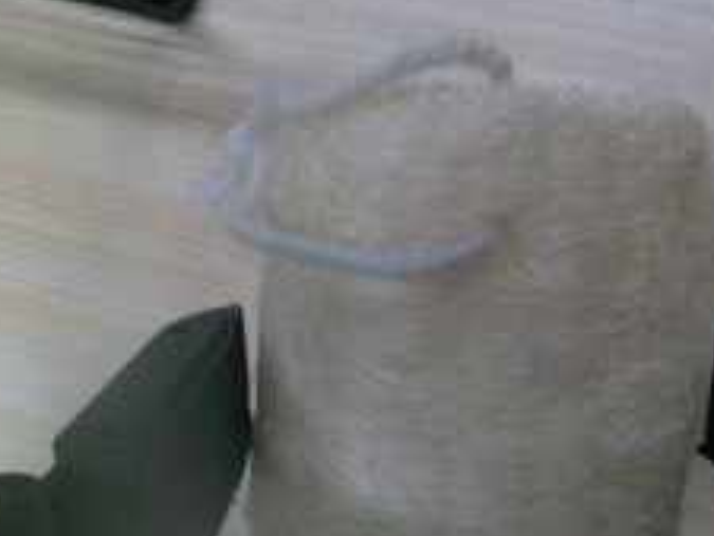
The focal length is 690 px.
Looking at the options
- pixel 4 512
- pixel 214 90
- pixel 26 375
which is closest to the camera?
pixel 4 512

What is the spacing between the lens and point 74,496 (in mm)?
67

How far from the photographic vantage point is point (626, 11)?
11.9cm

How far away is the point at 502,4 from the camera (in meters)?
0.12

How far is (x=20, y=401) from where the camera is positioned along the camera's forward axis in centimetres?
16.3

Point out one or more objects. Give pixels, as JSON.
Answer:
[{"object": "cream loofah roll", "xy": [477, 467]}]

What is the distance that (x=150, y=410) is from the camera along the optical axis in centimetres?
7.4

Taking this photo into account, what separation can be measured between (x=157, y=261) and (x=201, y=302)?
12 millimetres

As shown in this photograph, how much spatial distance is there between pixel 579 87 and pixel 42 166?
108mm

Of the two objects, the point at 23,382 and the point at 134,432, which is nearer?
the point at 134,432

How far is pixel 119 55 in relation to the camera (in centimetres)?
14.1

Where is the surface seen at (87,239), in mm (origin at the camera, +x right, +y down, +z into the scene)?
(-56, -6, 150)

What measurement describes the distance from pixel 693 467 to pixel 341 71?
4.13 inches

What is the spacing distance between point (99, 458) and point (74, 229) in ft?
0.31

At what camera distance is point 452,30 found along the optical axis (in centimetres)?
12.6

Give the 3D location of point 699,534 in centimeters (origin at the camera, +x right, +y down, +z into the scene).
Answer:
(7.1, 5.5, 13.4)

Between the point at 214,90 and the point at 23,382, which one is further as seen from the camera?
the point at 23,382

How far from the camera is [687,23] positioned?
0.12 m
